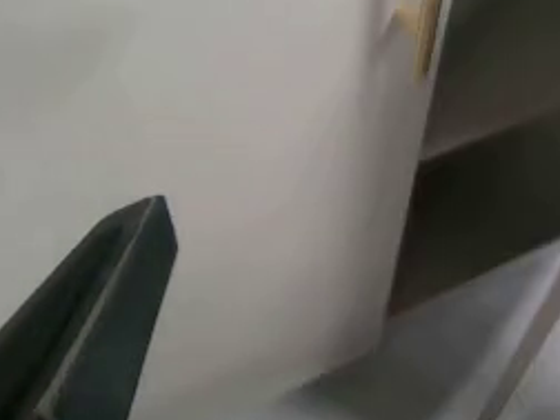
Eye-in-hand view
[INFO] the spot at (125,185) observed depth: 0.463 meters
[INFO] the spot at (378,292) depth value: 0.758 meters
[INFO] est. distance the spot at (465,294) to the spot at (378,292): 0.271 meters
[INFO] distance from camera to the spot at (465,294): 0.980 meters
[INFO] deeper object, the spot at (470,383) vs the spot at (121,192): the spot at (470,383)
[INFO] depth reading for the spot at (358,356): 0.867 meters
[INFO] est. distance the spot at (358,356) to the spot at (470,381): 0.163 meters
